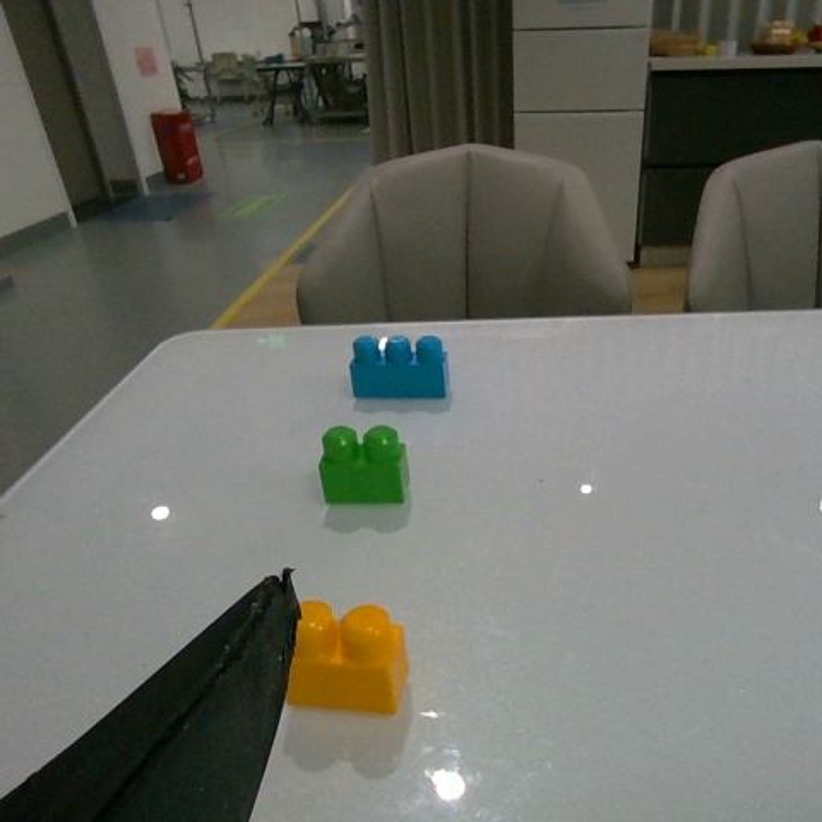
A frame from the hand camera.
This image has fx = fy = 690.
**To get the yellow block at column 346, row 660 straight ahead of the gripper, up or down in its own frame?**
Down.

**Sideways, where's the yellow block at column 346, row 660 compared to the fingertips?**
Left by 87 millimeters.

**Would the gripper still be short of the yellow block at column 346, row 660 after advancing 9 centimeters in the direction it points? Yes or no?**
Yes.

